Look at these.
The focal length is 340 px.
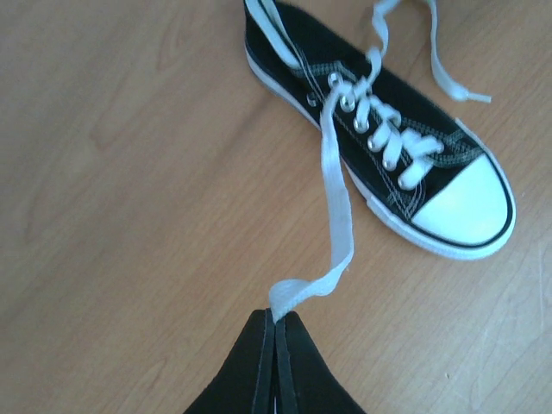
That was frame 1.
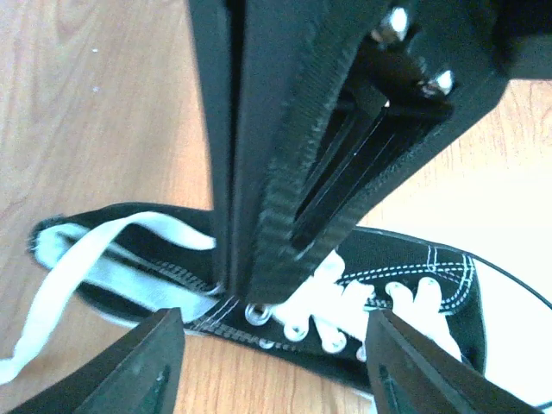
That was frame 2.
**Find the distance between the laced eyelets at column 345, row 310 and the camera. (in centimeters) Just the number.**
13.8

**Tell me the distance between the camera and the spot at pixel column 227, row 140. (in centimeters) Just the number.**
7.1

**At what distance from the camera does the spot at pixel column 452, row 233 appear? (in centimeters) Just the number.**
21.5

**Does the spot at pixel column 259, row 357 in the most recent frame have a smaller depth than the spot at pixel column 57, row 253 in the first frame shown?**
Yes.

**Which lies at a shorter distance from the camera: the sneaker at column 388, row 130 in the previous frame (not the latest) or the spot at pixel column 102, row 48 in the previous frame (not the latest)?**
sneaker at column 388, row 130 in the previous frame (not the latest)

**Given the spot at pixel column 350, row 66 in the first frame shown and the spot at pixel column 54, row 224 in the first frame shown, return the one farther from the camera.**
spot at pixel column 54, row 224 in the first frame shown

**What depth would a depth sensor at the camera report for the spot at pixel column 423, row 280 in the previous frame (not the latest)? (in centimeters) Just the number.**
26.0

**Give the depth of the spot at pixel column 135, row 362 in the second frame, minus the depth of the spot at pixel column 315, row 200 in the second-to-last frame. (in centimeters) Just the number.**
-20.9

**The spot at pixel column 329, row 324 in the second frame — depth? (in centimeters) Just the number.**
13.7

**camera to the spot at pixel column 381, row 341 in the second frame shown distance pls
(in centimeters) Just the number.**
8.8

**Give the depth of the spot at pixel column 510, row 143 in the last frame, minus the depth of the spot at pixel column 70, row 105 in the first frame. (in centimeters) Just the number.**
-7.0

